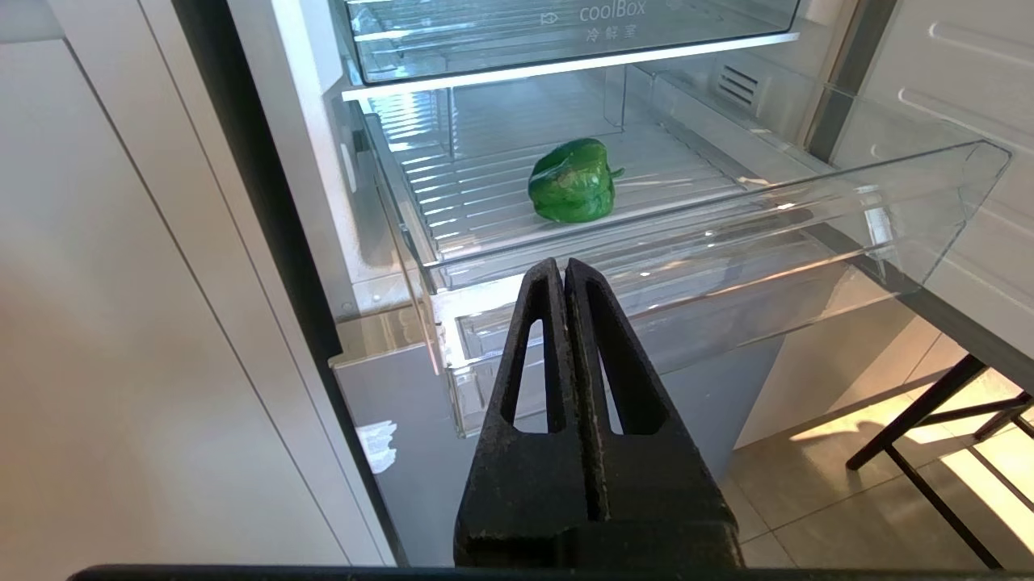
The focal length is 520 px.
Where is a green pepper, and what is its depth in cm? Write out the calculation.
Pixel: (572, 176)
Opposite edges: (562, 221), (587, 138)
Span in pixels = √((587 - 562)² + (221 - 138)²) = 87 px
Actual span ≈ 8.4 cm
Distance = focal length · actual span / span in pixels = 520 · 8.4 / 87 = 50.2 cm
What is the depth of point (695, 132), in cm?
61.3
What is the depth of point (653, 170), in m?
0.59
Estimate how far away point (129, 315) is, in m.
0.46
